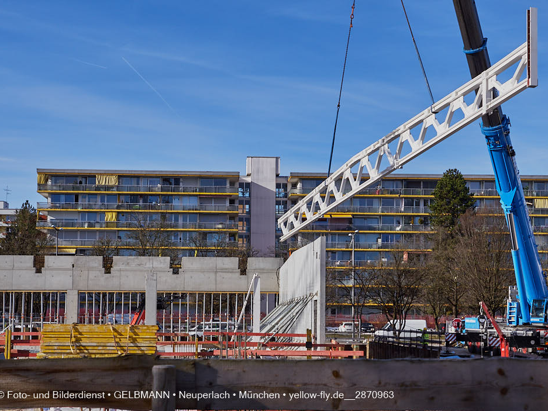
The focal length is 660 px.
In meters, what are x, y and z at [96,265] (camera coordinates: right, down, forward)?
(-7.86, 2.67, 29.54)

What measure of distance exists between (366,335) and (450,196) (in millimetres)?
23652

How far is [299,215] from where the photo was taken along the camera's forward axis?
23.7 meters

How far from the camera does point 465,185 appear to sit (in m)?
75.0

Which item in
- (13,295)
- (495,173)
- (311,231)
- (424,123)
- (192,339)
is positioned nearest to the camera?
(424,123)

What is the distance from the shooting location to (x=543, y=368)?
11.7ft

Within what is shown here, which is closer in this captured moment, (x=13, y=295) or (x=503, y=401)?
(x=503, y=401)

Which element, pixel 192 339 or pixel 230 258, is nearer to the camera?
pixel 230 258

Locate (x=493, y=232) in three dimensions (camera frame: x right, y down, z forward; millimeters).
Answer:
(16024, 1962, 48084)

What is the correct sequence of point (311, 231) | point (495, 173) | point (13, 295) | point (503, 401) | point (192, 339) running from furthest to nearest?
1. point (311, 231)
2. point (192, 339)
3. point (13, 295)
4. point (495, 173)
5. point (503, 401)

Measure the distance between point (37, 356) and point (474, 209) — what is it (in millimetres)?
59155

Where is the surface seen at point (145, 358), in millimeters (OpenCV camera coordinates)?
(-703, 837, 3634)

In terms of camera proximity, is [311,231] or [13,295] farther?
[311,231]

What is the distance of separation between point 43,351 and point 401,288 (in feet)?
127

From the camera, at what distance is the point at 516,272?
22.2 metres

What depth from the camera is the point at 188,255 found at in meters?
77.2

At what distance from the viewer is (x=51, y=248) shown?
67146mm

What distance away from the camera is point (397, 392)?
3549 millimetres

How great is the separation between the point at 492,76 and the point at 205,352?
1035 centimetres

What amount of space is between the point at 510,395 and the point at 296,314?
18373mm

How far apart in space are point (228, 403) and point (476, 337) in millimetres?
23717

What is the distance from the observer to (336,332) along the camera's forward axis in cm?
5574

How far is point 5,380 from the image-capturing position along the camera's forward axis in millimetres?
3592
